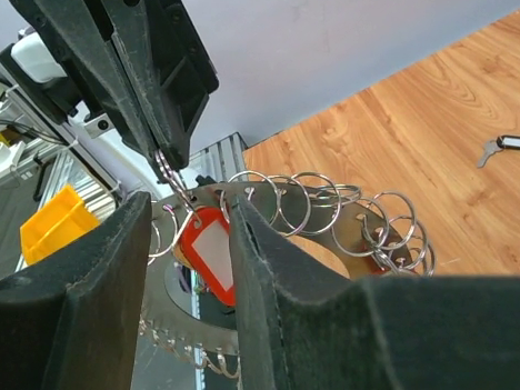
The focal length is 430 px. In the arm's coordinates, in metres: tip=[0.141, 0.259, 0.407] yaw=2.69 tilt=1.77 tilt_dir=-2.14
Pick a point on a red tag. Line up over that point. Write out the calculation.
Red tag: at (205, 239)
Where the gripper would land: (215, 238)
Error right in the picture ≈ -0.004 m
Error up in the picture ≈ 0.002 m
Picture right, in the arm's axes = (cos(yaw), sin(yaw)) = (cos(2.69), sin(2.69)) = (-0.900, 0.436)
Picture up, in the arm's axes = (-sin(yaw), cos(yaw)) = (-0.436, -0.900)
Move = error right × picture right + error up × picture up = -0.004 × (-0.900, 0.436) + 0.002 × (-0.436, -0.900) = (0.003, -0.004) m
Target = tip + move = (0.141, 0.259) + (0.003, -0.004) = (0.144, 0.255) m
Length of the move = √(0.003² + (-0.004)²) = 0.005 m
Lined up before moving (within 0.02 m)? 0.005 < 0.02, so yes
